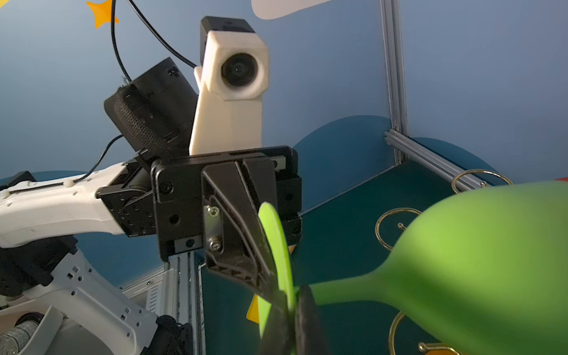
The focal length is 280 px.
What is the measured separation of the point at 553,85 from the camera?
1.503 ft

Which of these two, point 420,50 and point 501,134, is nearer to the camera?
point 501,134

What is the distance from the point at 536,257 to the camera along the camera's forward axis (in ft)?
0.371

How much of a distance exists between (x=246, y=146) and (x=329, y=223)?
64.6 cm

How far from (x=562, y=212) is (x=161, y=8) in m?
0.695

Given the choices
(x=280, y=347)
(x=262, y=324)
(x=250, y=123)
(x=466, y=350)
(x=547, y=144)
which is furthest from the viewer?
(x=547, y=144)

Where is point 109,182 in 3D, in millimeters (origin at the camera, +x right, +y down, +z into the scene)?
(-163, 3, 262)

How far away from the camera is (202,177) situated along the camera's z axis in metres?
0.178

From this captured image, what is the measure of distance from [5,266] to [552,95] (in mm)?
842

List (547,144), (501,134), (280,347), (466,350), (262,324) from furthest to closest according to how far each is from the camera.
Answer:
(501,134), (547,144), (262,324), (466,350), (280,347)

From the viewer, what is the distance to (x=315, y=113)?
0.798m

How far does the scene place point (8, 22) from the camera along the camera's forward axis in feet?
1.684

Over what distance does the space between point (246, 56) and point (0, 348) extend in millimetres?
935

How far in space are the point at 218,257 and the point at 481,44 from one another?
2.116 feet

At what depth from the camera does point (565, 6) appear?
0.396m

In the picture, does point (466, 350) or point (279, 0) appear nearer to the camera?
point (466, 350)

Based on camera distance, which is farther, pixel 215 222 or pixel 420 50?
pixel 420 50

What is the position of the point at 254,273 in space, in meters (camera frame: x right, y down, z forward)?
(-0.016, 0.047, 0.156)

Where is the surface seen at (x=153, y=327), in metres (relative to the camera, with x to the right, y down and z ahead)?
(-0.237, 0.251, 0.531)

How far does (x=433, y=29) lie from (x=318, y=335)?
2.460ft

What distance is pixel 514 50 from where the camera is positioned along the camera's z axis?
49.0cm

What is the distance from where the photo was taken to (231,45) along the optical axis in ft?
0.503

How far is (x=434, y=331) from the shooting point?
0.408 feet
